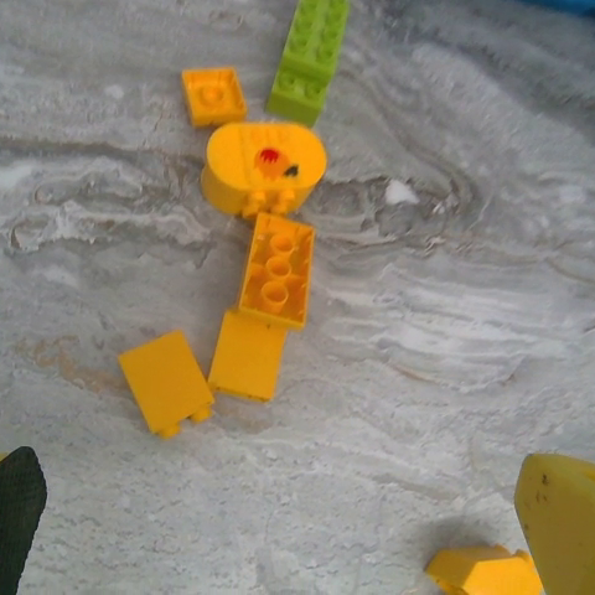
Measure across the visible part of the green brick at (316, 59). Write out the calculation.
Actual size ≈ 3.2 cm
Edges: (283, 49), (336, 66)
Size in pixels = √((336 − 283)² + (66 − 49)²) = 56 px
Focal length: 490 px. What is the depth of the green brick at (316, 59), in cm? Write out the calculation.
Depth = focal length × actual size ÷ size in pixels = 490 × 3.2 ÷ 56 = 28.0 cm
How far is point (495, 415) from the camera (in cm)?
26.8
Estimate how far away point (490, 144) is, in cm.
33.1
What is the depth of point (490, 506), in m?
0.251
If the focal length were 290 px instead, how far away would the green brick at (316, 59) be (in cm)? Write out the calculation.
Depth = focal length × actual size ÷ size in pixels = 290 × 3.2 ÷ 56 = 16.6 cm
